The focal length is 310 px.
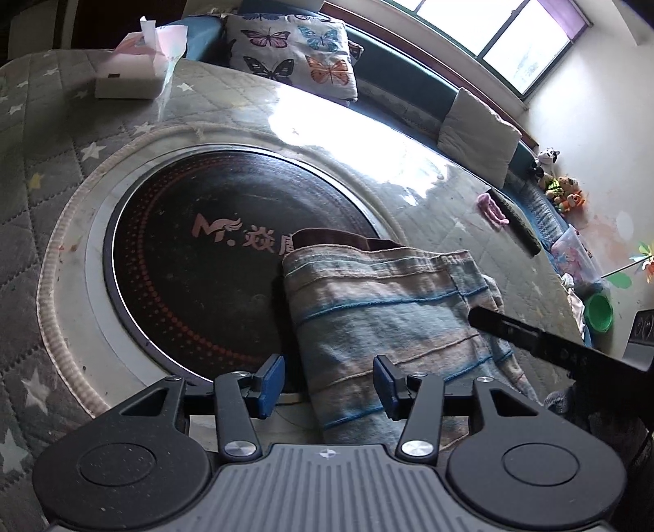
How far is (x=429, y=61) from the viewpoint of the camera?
5.309 feet

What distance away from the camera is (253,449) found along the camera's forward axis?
0.061 metres

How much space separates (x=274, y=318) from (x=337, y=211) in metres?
0.134

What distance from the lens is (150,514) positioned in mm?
36

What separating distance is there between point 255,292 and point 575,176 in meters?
2.513

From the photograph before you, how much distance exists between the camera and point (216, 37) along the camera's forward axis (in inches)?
36.22

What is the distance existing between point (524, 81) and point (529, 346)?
10.376 ft

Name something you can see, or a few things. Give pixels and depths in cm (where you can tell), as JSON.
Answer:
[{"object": "quilted table", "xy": [24, 228]}, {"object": "tissue box", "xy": [131, 73], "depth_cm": 21.3}, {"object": "dark round plate", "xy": [196, 254], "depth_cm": 19.4}, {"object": "folded striped cloth", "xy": [388, 310], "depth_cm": 19.7}, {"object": "butterfly pillow", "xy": [294, 53], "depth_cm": 103.4}]

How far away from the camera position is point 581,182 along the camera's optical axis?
5.137 ft

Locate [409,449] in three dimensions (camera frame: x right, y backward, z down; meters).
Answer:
(0.018, -0.060, 0.036)

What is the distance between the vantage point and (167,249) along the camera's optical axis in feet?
0.609

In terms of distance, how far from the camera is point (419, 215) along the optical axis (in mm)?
344

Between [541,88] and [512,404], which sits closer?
[512,404]

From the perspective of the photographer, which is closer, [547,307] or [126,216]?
[126,216]

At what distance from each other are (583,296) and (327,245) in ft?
6.274

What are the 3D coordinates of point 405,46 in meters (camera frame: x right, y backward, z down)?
(0.514, -1.539, -1.627)

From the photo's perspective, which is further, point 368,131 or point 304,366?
point 368,131

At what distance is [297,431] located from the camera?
157 millimetres
